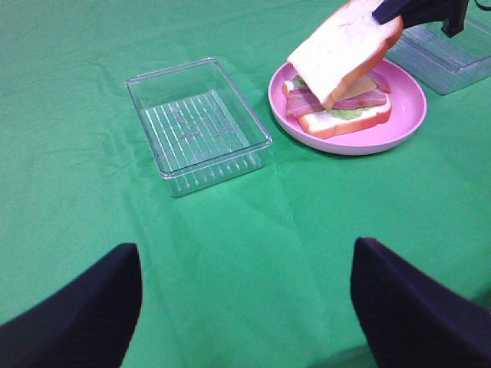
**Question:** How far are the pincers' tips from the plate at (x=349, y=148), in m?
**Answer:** 0.367 metres

